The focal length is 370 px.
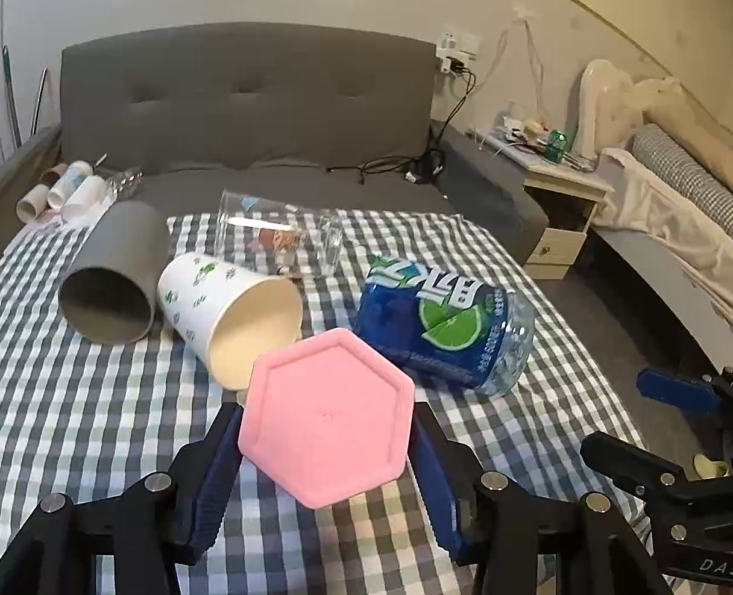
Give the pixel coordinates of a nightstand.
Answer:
(561, 205)

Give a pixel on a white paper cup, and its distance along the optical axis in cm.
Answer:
(229,314), 19.1 cm

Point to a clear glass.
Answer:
(278, 235)

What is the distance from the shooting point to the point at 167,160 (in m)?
0.920

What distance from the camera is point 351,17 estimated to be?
0.933 meters

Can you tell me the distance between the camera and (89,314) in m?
0.220

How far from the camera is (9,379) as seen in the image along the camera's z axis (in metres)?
0.170

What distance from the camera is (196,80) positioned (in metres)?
0.842

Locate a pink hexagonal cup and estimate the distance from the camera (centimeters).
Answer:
(326, 416), 9.8 centimeters

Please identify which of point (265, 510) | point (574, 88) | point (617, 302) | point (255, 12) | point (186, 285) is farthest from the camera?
point (617, 302)

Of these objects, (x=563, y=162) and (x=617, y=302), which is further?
(x=617, y=302)

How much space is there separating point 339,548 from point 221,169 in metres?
1.030

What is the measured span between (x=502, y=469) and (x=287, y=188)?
0.861m

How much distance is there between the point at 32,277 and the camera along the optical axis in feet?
0.827

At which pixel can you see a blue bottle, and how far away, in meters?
[440, 320], 0.217 meters

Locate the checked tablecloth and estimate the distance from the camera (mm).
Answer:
(37, 386), 176 mm

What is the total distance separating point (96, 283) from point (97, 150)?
36.78 inches

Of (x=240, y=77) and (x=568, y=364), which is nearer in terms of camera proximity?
(x=568, y=364)

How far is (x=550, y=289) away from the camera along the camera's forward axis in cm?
137.5

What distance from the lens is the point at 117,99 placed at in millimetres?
785

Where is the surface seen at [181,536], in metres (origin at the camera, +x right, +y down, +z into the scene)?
(-0.037, 0.049, 0.057)

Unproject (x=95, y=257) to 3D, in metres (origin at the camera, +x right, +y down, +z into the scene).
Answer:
(-0.170, -0.028, 0.189)

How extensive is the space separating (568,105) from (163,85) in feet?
5.087
